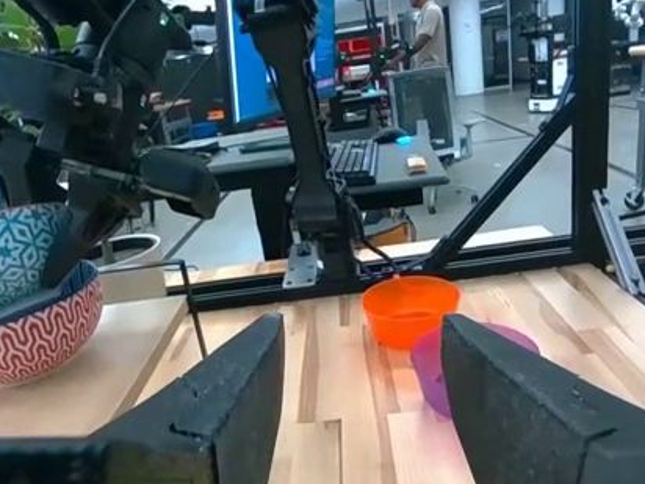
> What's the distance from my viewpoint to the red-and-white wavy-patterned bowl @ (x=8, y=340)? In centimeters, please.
Approx. 30.6 centimeters
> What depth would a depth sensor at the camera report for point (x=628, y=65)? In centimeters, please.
Approx. 348.8 centimeters
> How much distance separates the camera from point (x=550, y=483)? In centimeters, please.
Approx. 6.6 centimeters
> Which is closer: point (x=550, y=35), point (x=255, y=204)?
Point (x=255, y=204)
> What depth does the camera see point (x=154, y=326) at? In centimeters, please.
Approx. 40.3 centimeters
